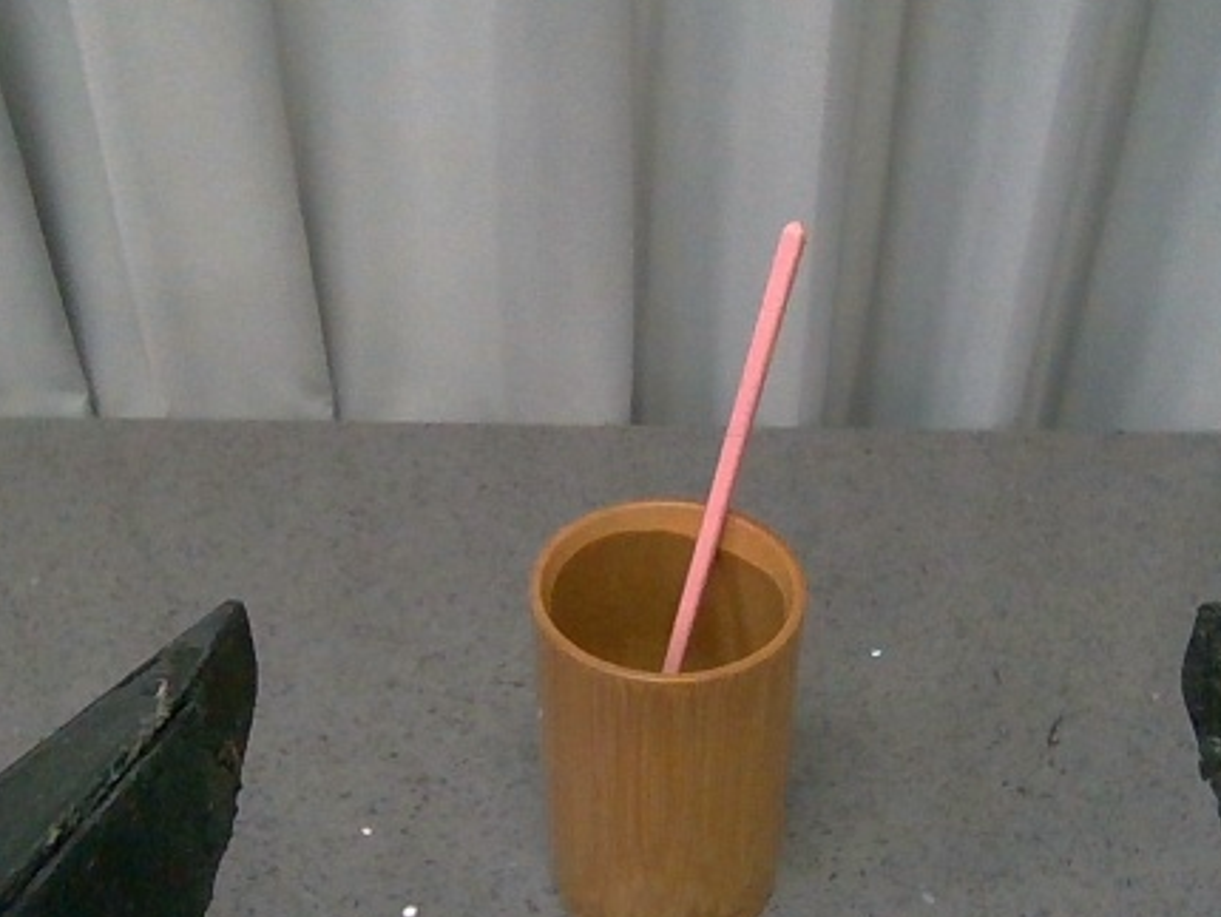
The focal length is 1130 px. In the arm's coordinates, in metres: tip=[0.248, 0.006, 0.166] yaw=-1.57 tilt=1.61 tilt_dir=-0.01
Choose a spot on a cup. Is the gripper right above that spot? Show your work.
Cup: pixel (665, 765)
Going straight down, the gripper lands: below the picture
Error right in the picture ≈ 0.004 m
Error up in the picture ≈ 0.156 m
Picture right, in the arm's axes = (cos(yaw), sin(yaw)) = (cos(-1.57), sin(-1.57)) = (0.001, -1.000)
Picture up, in the arm's axes = (-sin(yaw), cos(yaw)) = (1.000, 0.001)
Move = error right * picture right + error up * picture up = 0.004 * (0.001, -1.000) + 0.156 * (1.000, 0.001) = (0.156, -0.004) m
New position = tip + move = (0.248, 0.006) + (0.156, -0.004) = (0.404, 0.002) m
Distance to move = sqrt(0.156^2 + (-0.004)^2) = 0.156 m
Lined up (within 0.02 m)? 0.156 >= 0.02, so no
